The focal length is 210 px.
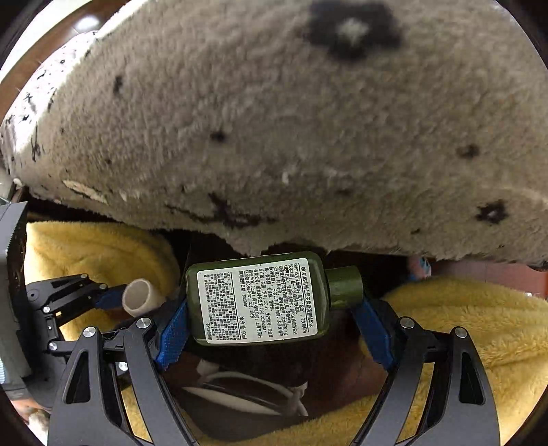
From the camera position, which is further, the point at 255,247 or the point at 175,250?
the point at 175,250

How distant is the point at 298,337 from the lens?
81 mm

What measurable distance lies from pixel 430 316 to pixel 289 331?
0.638 ft

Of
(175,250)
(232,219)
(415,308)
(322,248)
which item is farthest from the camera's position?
(175,250)

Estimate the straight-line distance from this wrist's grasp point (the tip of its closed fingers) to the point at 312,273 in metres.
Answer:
0.047

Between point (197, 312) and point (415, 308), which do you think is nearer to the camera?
point (197, 312)

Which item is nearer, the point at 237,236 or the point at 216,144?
the point at 216,144

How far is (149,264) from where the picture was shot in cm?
33.9

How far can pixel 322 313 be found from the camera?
8.4 centimetres

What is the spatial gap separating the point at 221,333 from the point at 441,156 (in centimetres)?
11.8

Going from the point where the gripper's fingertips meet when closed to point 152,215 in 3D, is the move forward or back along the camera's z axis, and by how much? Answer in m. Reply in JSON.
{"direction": "forward", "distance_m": 0.067}

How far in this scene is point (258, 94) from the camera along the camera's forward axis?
0.204 feet

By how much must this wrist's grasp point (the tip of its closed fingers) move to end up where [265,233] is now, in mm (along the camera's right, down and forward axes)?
(-7, -30, 36)

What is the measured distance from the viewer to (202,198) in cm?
13.6

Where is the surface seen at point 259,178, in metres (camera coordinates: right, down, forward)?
(-0.007, -0.023, 0.103)

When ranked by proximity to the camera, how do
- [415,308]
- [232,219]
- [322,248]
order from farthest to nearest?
[415,308] → [322,248] → [232,219]

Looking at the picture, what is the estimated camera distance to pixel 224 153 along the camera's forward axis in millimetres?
91

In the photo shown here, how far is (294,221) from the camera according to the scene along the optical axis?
14.0 cm

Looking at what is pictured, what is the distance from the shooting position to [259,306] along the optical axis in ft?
0.277

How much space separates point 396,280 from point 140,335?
380mm

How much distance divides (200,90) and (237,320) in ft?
0.308

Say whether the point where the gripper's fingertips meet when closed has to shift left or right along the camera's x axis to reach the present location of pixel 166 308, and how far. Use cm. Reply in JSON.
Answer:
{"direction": "left", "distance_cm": 4.9}

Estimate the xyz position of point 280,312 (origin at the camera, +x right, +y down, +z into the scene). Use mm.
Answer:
(3, 36, 83)

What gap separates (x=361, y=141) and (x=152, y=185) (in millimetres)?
134

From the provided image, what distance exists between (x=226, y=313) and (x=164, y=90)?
9.8 cm

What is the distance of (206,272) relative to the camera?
3.57 inches

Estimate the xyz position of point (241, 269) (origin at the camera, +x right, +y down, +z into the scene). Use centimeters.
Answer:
(-1.4, 1.9, 9.0)
